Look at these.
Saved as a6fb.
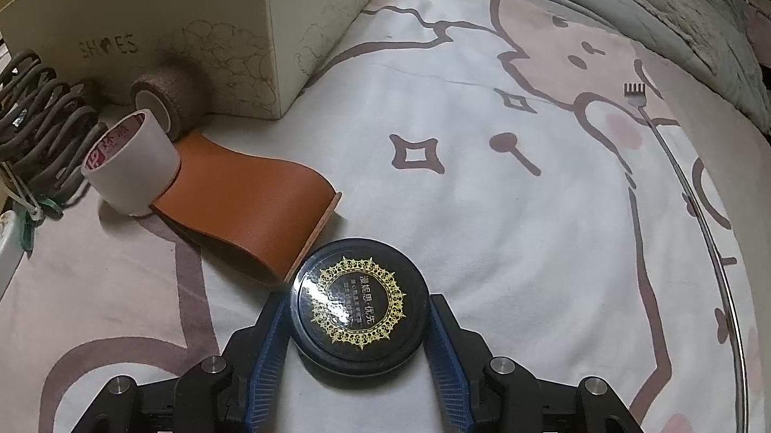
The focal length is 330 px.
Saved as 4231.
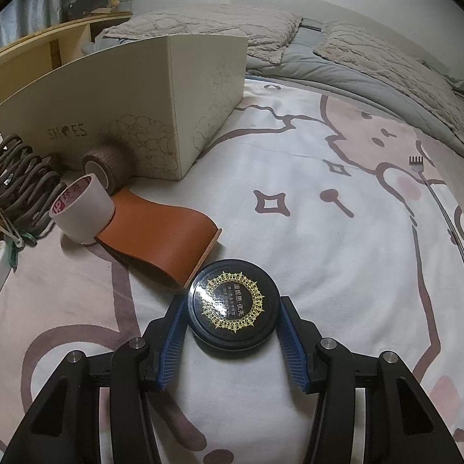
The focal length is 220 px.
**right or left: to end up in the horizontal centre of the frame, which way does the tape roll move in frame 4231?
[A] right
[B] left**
[A]

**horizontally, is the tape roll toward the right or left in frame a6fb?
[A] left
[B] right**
[A]

